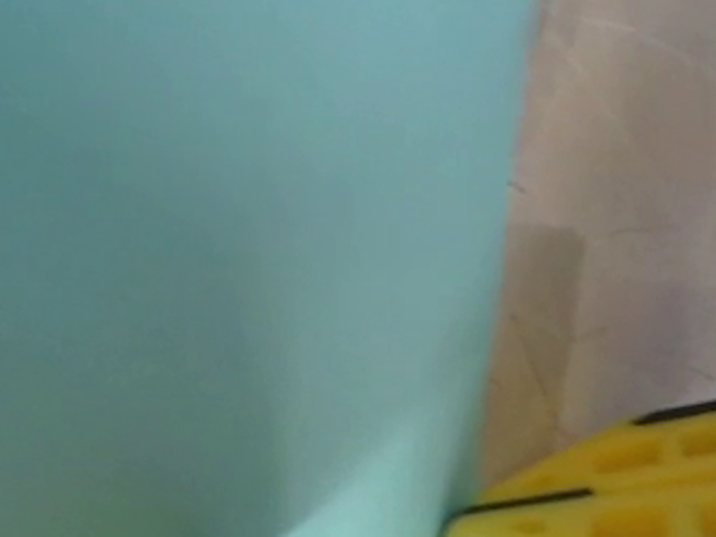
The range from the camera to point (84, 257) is 0.081 m.
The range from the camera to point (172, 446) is 0.093 m.
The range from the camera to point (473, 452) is 0.131 m.
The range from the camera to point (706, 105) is 0.150 m.
